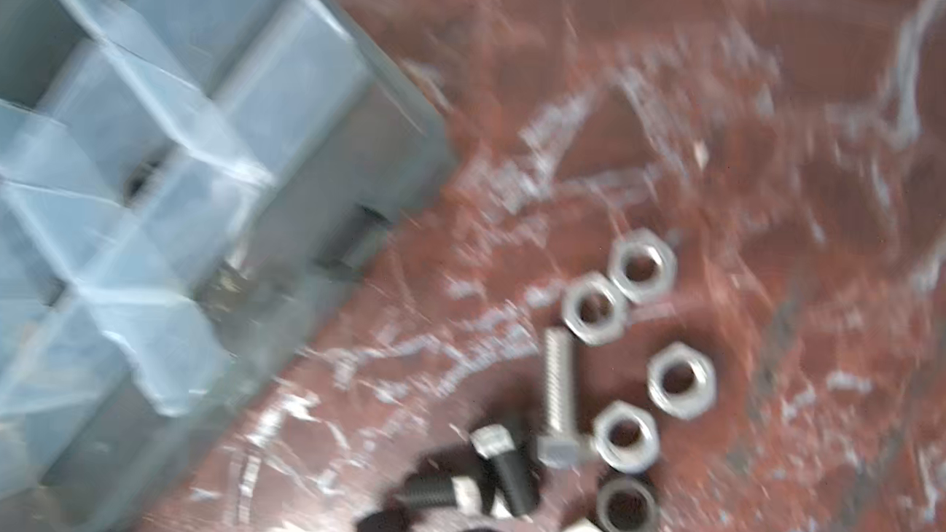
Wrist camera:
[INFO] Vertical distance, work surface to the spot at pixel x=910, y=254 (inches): 0
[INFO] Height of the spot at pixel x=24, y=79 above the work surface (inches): 1
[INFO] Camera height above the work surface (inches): 9
